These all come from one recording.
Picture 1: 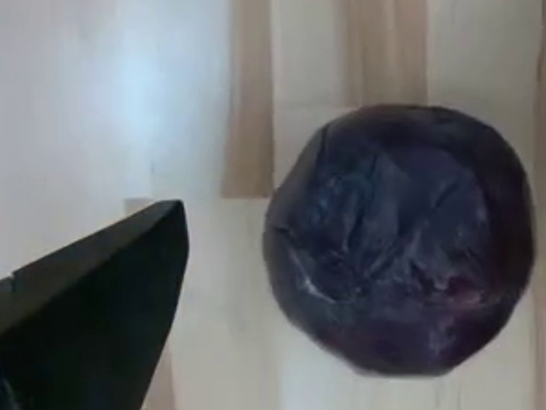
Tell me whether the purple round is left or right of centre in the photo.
right
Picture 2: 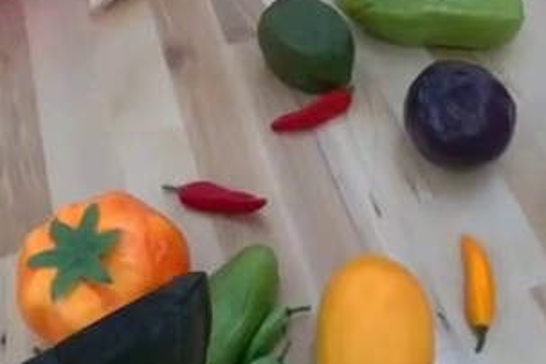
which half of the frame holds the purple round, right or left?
right
